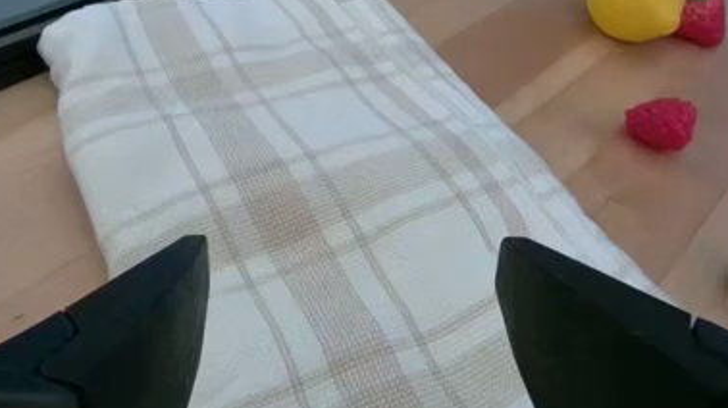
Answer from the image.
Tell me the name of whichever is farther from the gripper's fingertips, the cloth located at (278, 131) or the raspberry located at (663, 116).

The raspberry

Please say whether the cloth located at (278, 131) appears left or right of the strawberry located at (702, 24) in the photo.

Left

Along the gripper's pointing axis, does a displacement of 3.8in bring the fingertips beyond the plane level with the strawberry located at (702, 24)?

No

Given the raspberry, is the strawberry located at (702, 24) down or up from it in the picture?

Up

